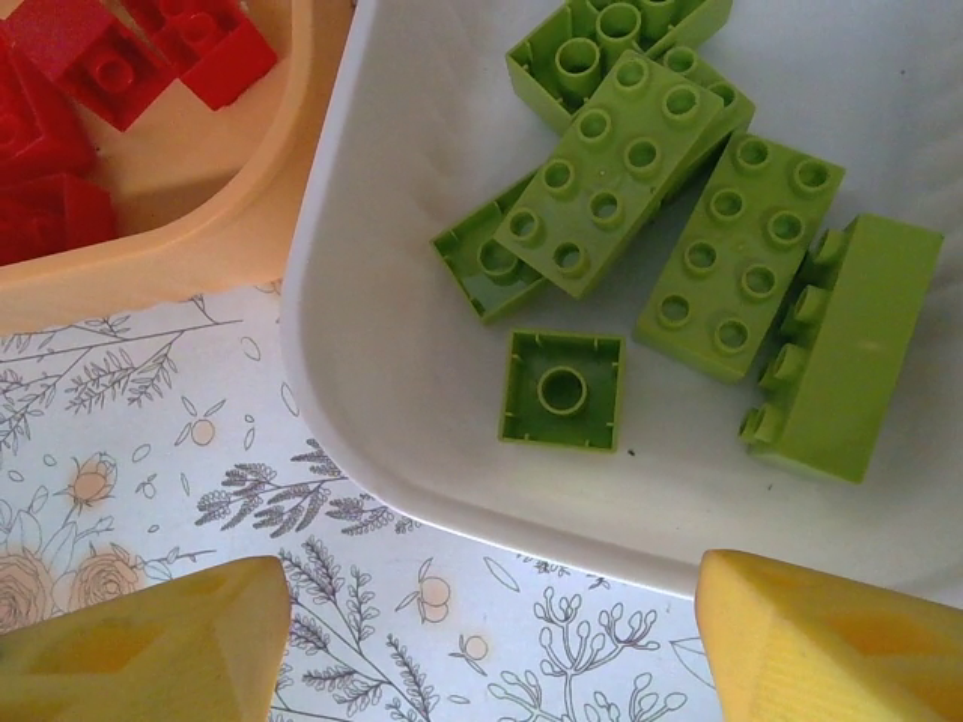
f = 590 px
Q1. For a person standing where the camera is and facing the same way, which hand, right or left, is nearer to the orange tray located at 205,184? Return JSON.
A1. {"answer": "left"}

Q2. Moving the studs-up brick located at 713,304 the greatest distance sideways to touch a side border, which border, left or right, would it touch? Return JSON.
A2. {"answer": "left"}

